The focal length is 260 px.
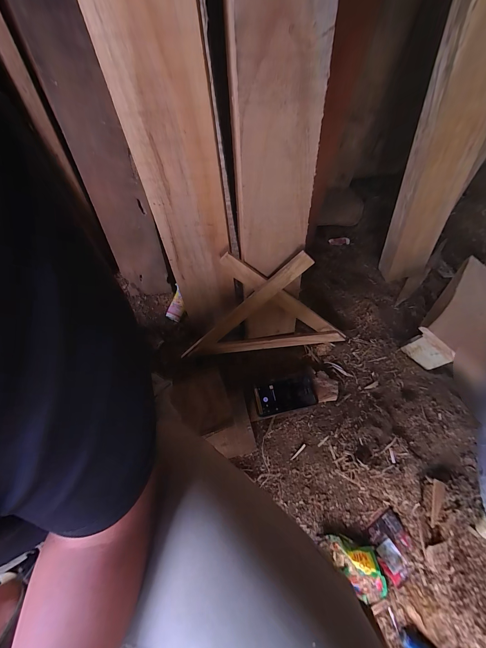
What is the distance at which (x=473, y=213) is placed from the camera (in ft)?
3.029

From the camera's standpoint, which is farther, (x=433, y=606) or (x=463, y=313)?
(x=463, y=313)

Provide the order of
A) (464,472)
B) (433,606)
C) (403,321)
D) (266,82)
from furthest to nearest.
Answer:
(403,321), (464,472), (433,606), (266,82)

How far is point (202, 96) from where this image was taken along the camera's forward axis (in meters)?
0.317

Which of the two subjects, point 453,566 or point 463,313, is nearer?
point 453,566

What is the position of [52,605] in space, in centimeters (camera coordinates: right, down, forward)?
(-13.8, 20.3, 18.5)

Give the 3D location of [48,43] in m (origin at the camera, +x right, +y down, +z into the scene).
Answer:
(-0.320, -0.462, 0.422)

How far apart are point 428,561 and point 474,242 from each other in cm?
96.4

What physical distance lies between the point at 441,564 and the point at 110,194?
1000mm

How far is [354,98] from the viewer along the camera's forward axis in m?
0.662

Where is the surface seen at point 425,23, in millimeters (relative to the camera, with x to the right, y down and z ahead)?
(402, -661, 565)

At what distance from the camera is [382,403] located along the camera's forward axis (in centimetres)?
64.2

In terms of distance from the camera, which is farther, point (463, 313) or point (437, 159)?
point (463, 313)

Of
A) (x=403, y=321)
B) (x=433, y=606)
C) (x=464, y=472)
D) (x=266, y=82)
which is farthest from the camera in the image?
(x=403, y=321)

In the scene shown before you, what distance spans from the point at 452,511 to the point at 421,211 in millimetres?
658

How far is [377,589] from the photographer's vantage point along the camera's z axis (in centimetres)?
48.2

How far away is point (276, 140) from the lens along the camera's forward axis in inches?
13.94

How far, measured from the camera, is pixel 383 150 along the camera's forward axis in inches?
31.71

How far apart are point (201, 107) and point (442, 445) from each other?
2.690 feet

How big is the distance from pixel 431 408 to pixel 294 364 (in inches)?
14.18

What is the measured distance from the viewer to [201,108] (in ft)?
1.074

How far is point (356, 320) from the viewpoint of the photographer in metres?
0.725

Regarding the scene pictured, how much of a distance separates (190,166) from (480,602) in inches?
36.77
